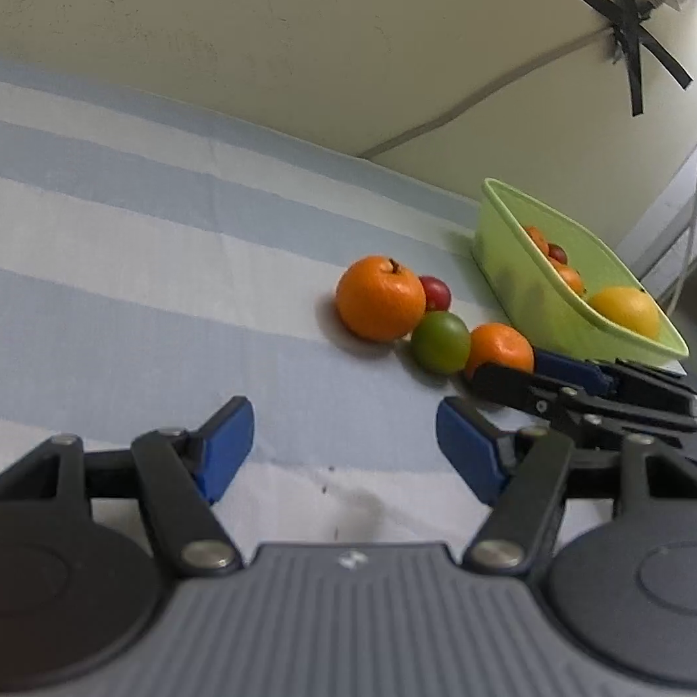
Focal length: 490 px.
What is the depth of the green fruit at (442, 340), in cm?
23.7
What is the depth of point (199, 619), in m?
0.046
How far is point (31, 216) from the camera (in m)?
0.183
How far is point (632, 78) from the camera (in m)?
0.452
